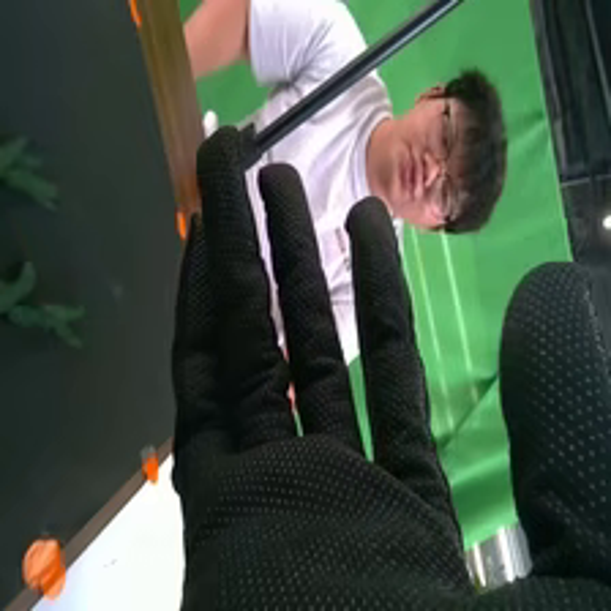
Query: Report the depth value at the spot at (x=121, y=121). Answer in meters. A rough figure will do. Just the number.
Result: 0.3
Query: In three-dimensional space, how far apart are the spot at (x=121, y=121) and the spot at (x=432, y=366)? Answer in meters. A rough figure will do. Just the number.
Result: 1.4
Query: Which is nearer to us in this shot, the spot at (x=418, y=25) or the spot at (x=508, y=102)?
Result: spot at (x=418, y=25)
